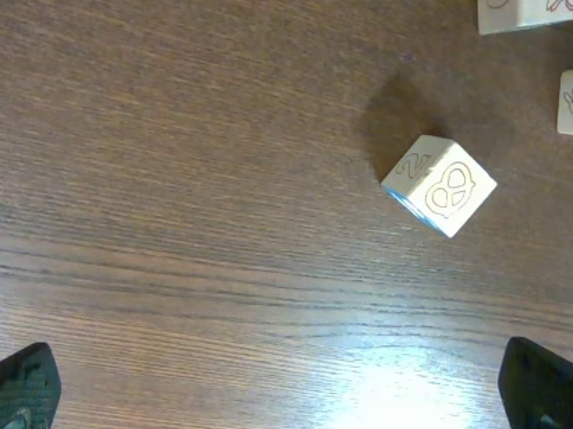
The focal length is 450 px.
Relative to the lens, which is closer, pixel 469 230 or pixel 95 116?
pixel 95 116

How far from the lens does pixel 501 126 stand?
21.9 centimetres

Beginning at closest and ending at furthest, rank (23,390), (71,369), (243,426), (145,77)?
(23,390), (145,77), (71,369), (243,426)

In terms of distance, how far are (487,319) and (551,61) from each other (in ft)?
0.441

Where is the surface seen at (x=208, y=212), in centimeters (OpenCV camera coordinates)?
(-3.6, -0.1, 20.6)

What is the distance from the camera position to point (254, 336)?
22.5 centimetres

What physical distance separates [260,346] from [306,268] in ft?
0.152

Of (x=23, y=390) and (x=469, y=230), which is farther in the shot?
(x=469, y=230)

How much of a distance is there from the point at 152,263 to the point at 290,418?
111mm

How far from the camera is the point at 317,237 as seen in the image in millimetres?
218

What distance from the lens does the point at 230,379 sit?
22.9 centimetres

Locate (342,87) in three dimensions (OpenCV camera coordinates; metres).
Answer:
(0.025, -0.057, 0.202)

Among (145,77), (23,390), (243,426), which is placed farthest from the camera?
(243,426)

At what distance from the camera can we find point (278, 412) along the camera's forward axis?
23.8cm

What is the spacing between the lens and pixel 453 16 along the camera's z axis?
20.2cm

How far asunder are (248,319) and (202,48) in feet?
0.418

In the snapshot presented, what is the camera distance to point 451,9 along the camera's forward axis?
0.201 meters

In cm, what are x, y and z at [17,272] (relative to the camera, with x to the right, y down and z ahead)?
(-12.0, 2.6, 19.9)

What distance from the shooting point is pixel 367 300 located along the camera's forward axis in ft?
0.755

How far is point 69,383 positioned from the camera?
0.216 m

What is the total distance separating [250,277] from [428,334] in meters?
0.101

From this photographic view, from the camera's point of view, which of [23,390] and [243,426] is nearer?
[23,390]

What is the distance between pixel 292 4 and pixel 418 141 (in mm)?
82
